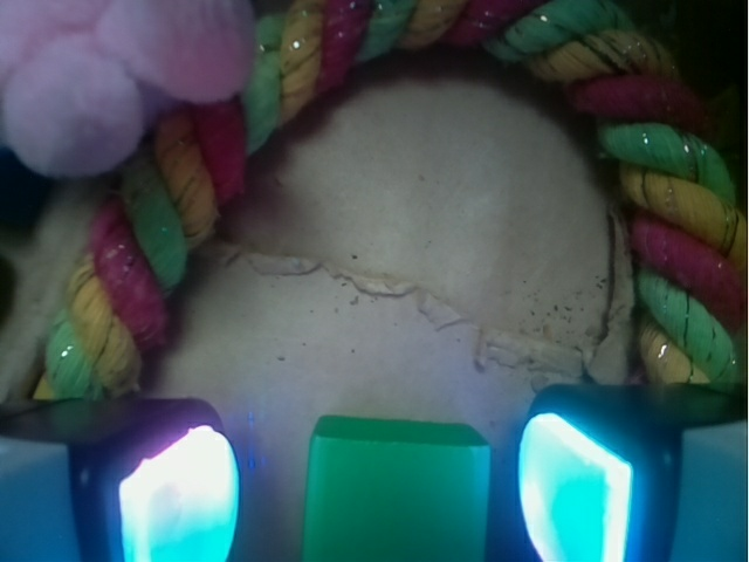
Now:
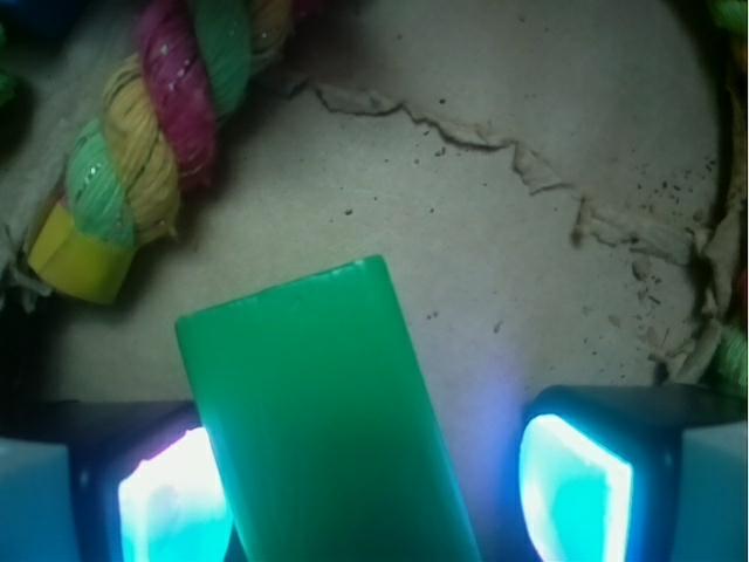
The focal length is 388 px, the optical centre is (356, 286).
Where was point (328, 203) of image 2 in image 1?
[264, 352]
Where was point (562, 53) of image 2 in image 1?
[456, 201]
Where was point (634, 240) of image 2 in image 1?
[530, 361]
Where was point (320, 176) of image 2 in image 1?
[256, 329]
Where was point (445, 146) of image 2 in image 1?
[359, 296]
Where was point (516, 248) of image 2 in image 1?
[427, 379]
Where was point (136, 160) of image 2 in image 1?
[97, 343]
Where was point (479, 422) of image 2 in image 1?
hidden
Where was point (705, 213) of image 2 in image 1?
[597, 327]
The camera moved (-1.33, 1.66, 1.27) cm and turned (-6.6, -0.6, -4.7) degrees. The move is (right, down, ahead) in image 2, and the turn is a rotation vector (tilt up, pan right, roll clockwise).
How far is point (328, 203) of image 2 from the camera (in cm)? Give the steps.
Match in image 1: (264, 352)
Lens distortion: small
With the camera's turn undone = (264, 352) rotated by (6.6, 0.6, 4.7) degrees = (266, 299)
Disparity in y = 299 - 203 = 96 px
Pixels from centre = 299 - 286 = 13 px
Depth = (focal length * move down - pixels from centre * move ahead) / disparity = (388 * 1.66 - 13 * 1.27) / 96 = (644.08 - 16.51) / 96 = 627.57 / 96 = 6.5 cm
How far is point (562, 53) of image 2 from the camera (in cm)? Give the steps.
Match in image 1: (456, 201)
Lens distortion: too large to triangulate
Estimated depth ≈ 6.6 cm
